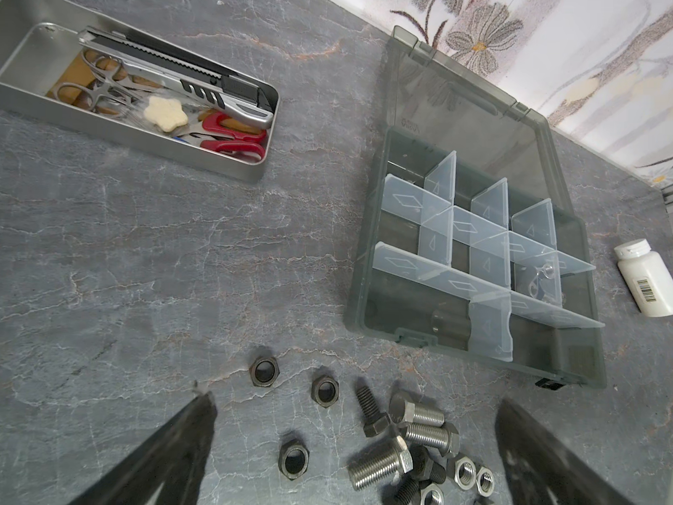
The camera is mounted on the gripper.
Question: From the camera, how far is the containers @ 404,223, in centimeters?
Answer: 31.1 centimeters

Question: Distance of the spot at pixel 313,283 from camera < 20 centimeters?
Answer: Nope

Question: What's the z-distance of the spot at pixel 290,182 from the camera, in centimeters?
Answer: 28.2 centimeters

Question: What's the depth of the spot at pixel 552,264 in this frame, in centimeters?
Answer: 30.3 centimeters

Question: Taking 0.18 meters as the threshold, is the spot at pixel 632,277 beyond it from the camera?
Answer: Yep

